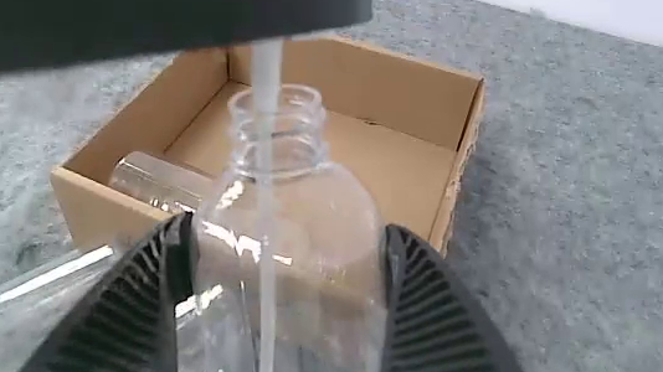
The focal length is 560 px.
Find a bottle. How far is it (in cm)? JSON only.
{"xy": [329, 227], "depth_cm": 11.9}
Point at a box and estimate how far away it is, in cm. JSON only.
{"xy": [404, 114], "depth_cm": 32.7}
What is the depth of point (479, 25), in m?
0.42
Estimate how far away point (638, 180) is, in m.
0.31
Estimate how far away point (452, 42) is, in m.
0.41
